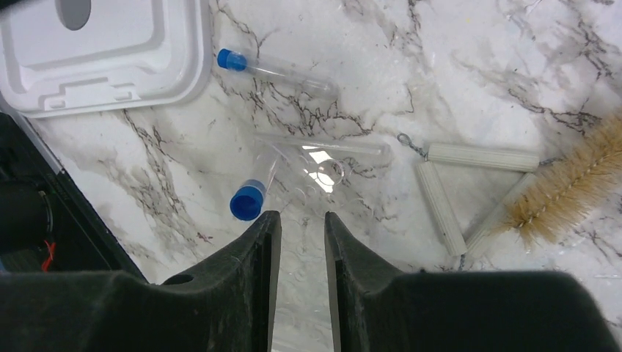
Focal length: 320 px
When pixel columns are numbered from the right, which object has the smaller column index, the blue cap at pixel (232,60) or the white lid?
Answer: the blue cap
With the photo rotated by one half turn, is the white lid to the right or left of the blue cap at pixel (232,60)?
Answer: right
